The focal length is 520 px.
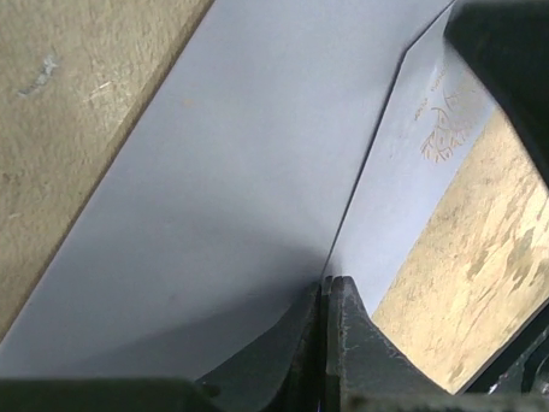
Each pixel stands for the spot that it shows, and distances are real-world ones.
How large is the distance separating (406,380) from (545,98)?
0.074 meters

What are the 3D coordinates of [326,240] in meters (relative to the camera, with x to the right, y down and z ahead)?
(0.015, 0.009, 0.141)

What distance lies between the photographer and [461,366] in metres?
0.273

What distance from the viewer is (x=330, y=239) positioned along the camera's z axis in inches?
5.56

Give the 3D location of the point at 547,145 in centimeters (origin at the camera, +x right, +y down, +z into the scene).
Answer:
(6.4, -1.4, 11.2)

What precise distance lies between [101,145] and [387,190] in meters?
0.084

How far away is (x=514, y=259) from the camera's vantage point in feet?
0.829

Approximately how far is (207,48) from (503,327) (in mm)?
269

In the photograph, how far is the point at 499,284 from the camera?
254 millimetres

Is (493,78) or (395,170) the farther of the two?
(395,170)

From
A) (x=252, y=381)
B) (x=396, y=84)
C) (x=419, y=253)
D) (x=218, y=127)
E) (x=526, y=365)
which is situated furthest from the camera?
(x=526, y=365)

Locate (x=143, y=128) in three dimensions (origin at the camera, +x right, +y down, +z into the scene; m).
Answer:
(-0.022, -0.013, 0.094)

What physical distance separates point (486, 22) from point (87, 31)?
0.089 meters

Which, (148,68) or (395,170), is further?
(395,170)

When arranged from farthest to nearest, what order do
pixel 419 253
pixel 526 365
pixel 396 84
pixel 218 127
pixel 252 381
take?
pixel 526 365, pixel 419 253, pixel 396 84, pixel 218 127, pixel 252 381

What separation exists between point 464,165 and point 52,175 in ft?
0.436

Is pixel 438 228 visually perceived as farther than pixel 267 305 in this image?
Yes

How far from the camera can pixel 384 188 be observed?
14.7 cm

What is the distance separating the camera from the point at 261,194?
11.7 cm

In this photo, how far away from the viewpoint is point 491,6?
0.388 ft

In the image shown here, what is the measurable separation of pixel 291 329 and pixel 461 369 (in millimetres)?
207

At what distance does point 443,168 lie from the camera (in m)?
0.164

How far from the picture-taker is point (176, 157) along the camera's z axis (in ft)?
0.328
